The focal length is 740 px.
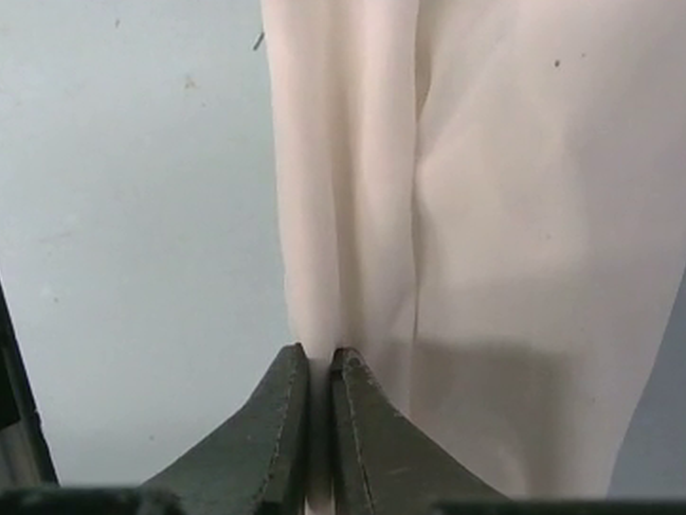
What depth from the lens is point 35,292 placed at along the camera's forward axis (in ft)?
0.680

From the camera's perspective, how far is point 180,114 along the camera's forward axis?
170 mm

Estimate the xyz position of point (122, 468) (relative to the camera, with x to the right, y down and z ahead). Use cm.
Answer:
(-6.3, 6.0, 20.7)

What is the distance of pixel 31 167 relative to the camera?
0.197 metres

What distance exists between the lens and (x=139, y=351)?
0.193 metres

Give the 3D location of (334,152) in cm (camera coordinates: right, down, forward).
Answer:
(-0.2, -1.9, 13.8)

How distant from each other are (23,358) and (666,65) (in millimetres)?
186

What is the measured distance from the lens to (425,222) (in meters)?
0.139

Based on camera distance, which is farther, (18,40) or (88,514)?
(18,40)

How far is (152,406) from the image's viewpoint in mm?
196

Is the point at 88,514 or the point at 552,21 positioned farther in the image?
the point at 552,21

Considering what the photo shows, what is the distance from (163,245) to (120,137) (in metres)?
0.028

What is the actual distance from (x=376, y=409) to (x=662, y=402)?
59 millimetres

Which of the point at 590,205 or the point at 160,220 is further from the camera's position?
the point at 160,220

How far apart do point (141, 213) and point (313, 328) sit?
2.53 inches

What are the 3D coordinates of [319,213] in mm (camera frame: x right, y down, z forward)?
(-5, -8, 139)

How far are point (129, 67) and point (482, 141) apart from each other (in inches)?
3.50

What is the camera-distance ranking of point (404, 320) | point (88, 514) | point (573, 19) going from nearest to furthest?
point (88, 514) → point (573, 19) → point (404, 320)

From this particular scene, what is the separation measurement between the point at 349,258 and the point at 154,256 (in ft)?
0.209

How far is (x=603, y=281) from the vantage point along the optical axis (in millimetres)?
128

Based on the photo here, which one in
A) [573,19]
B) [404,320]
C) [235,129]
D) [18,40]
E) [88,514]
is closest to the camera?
[88,514]

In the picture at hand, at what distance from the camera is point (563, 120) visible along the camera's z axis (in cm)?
12.3

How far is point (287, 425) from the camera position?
10.1 centimetres
